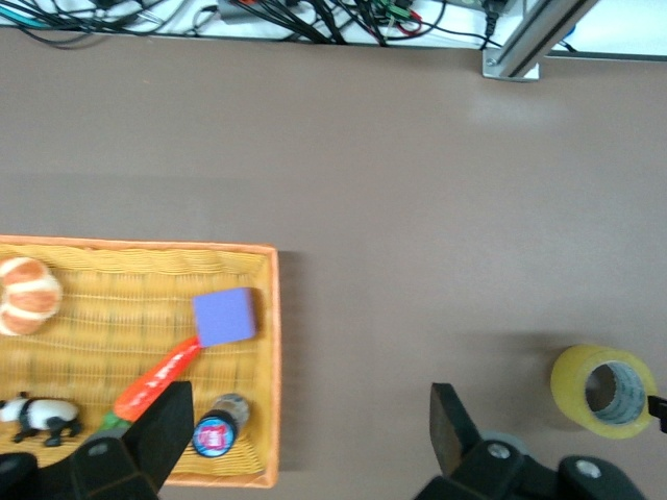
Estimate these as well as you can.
(1) Estimate, in the real 3D scene, the distance from point (x=496, y=328) to point (x=586, y=69). No need to be exact. Tell me briefly.
Solution: Straight line: 40 cm.
(2) Quick check: how far is point (x=362, y=127) from point (x=182, y=105)? No need to be exact. Tell me briefly.
Solution: Approximately 25 cm.
(3) I want to know how far point (x=496, y=328) is from the camera. No need to be exact. Tell me briefly.
Solution: It's about 55 cm away.
(4) What's the z-distance of point (x=205, y=163) from the camera? No need to be exact. Tell me briefly.
Solution: It's 56 cm away.
